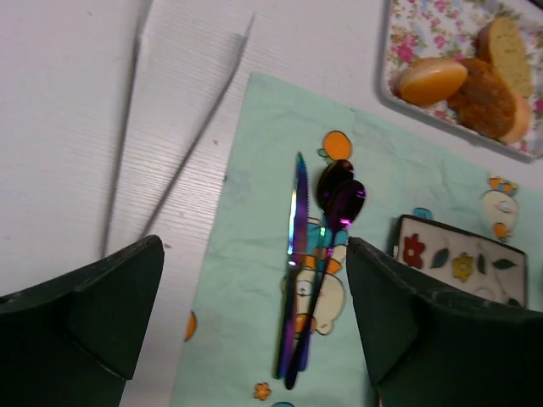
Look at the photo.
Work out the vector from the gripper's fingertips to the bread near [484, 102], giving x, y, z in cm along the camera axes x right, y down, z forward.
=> 26.7, -14.2, 24.4
